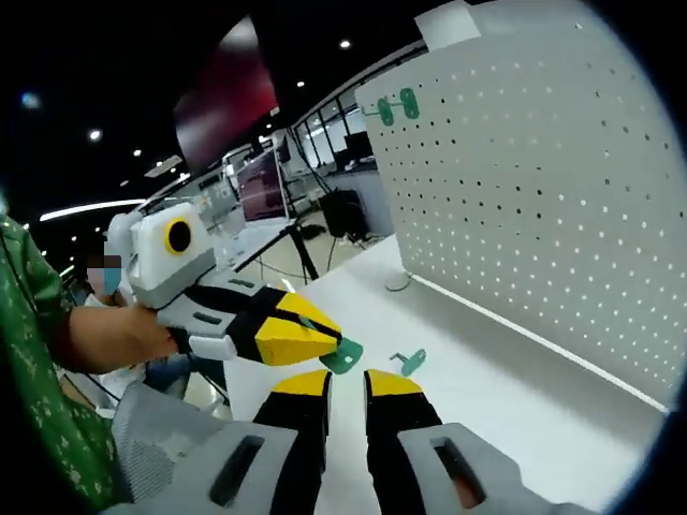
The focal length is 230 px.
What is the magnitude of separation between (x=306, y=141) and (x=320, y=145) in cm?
58.7

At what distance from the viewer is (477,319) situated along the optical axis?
1.002 feet

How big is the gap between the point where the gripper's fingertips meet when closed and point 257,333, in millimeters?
67

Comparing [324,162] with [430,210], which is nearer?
[430,210]

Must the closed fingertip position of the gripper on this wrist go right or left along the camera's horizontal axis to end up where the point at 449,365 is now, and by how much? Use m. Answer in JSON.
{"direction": "right", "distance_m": 0.126}

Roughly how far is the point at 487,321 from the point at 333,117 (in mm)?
5274

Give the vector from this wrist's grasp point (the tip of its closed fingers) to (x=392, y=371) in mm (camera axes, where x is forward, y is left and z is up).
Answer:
(158, -51, -92)

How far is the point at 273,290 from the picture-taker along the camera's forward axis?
163 millimetres

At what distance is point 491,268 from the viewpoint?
26.2 centimetres

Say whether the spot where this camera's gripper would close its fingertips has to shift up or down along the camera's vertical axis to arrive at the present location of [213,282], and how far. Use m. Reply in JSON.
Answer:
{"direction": "up", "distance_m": 0.041}

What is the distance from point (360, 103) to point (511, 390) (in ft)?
1.536

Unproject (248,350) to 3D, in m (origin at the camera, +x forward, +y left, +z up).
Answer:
(0.124, 0.061, -0.053)

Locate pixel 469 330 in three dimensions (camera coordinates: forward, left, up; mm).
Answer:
(294, -183, -98)

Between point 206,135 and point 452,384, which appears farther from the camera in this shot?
point 206,135

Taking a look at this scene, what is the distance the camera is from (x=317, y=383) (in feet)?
0.296

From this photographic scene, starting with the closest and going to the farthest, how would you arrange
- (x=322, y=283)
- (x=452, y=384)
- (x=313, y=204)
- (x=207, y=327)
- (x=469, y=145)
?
1. (x=207, y=327)
2. (x=469, y=145)
3. (x=452, y=384)
4. (x=322, y=283)
5. (x=313, y=204)

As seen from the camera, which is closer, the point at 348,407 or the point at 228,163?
the point at 348,407

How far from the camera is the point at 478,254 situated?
0.897ft

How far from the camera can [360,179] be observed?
2.310m

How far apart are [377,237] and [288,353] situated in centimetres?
250.1

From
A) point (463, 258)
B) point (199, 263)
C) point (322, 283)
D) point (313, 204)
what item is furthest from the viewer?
point (313, 204)

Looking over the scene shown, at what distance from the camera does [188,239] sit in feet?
0.462

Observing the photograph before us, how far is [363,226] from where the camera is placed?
2634 millimetres

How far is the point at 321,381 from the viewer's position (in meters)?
0.094

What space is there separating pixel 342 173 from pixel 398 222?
236.5 centimetres

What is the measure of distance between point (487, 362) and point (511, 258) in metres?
0.139

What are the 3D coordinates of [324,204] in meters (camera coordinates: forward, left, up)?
(2.639, 0.267, 0.733)
